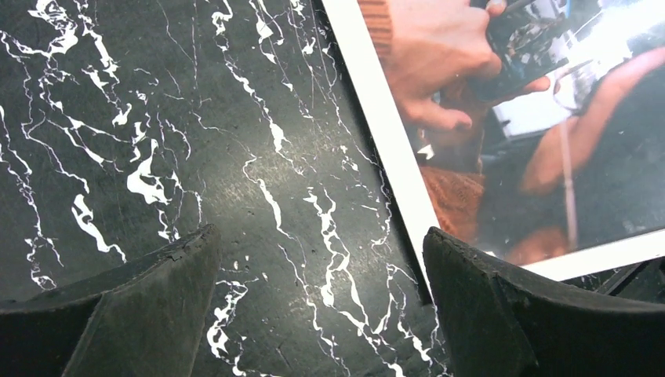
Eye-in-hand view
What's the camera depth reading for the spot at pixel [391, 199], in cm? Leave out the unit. 35.9
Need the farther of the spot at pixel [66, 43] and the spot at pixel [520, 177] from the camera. spot at pixel [520, 177]
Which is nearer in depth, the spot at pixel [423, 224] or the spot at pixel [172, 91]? spot at pixel [172, 91]
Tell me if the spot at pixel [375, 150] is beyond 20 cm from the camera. Yes
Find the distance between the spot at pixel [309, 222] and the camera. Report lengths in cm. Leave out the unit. 33.1
